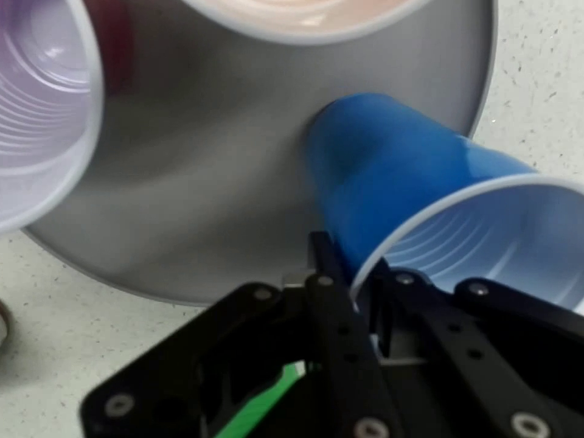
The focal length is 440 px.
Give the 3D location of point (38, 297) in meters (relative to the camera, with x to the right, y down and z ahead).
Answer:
(-0.161, 0.050, 0.272)

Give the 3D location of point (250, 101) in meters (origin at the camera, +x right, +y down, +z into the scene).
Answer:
(-0.022, -0.061, 0.229)

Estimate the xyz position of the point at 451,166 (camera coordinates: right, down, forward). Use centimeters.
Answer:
(4.7, -1.6, 13.6)

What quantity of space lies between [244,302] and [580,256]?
0.123 metres

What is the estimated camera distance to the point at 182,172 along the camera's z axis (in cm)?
24.3

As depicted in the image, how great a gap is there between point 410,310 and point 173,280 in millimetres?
189

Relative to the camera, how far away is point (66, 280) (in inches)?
10.58

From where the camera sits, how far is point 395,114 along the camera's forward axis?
18.6 cm

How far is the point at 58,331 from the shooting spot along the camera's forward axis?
286 millimetres

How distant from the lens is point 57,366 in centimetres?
30.0

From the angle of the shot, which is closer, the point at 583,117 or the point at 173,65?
the point at 173,65

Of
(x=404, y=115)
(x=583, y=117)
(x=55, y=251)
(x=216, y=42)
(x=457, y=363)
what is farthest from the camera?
(x=583, y=117)

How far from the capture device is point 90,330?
0.948 feet

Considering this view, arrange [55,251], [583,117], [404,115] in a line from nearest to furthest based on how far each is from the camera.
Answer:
[404,115] < [55,251] < [583,117]

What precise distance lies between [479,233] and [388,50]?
0.328 feet

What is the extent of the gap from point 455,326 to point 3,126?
6.81 inches

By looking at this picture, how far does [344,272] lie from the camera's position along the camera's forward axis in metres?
0.145

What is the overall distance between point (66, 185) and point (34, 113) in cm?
9.4

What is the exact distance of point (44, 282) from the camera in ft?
0.877

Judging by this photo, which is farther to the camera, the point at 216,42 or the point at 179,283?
the point at 179,283

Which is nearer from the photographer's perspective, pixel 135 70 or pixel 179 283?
pixel 135 70

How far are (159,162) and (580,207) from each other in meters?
0.190

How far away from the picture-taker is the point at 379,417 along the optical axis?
0.073 metres
